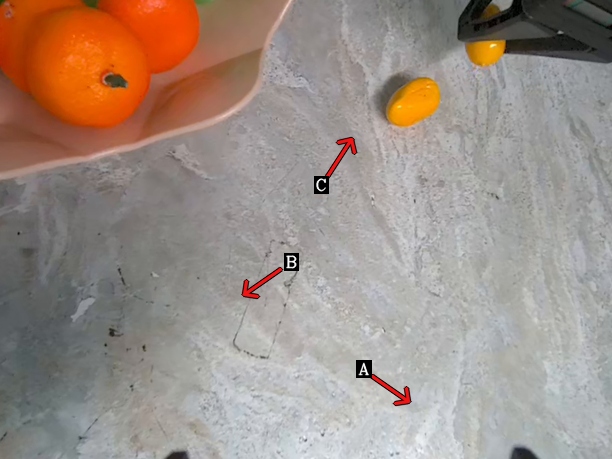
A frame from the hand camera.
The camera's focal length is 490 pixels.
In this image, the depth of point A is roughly 10.2 inches.
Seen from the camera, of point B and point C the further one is point C.
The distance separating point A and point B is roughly 4.0 inches.
